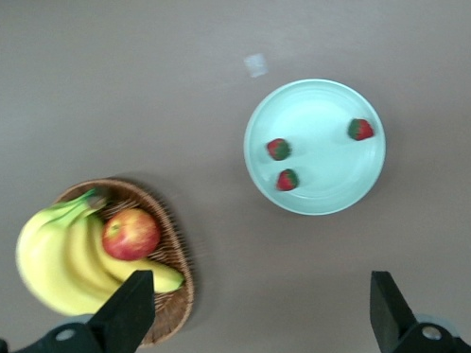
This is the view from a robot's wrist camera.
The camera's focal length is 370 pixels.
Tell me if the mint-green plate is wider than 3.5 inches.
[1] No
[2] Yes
2

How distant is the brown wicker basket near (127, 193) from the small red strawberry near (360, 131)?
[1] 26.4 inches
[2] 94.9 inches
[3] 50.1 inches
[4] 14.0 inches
4

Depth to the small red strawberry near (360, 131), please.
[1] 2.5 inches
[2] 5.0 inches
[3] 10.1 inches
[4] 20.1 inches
4

